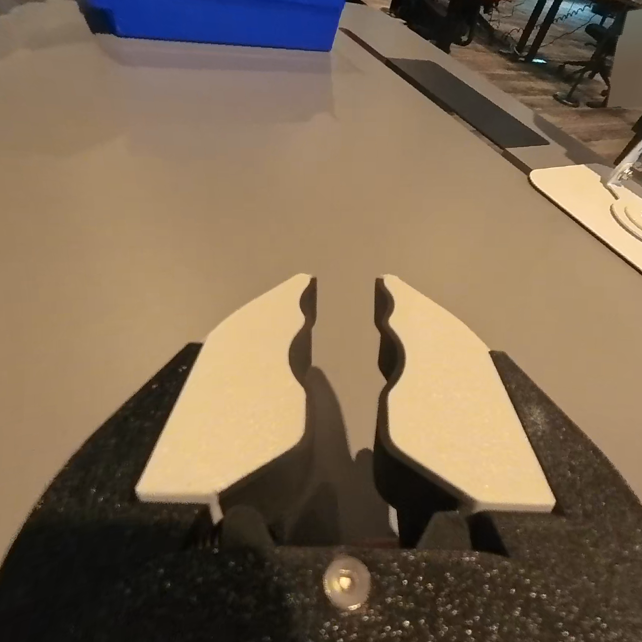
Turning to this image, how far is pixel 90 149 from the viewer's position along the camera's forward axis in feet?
0.947

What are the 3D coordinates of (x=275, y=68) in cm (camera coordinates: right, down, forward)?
(-4.9, -29.6, 45.3)

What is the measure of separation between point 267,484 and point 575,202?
0.433 m

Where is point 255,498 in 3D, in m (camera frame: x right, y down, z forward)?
(-0.010, 0.030, 0.070)

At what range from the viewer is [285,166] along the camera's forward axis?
324 millimetres

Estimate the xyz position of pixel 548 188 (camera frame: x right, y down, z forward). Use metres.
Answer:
(0.236, -0.137, 0.385)

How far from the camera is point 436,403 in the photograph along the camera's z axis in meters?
0.077

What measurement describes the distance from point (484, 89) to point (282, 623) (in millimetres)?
693

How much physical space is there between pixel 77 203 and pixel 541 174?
42.3cm

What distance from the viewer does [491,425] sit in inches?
2.85

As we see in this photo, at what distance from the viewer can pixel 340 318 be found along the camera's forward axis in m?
0.232

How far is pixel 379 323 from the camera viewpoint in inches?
4.85

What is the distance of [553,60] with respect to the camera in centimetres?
428.8

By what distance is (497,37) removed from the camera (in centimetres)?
431.7

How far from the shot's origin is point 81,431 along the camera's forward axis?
16.9cm
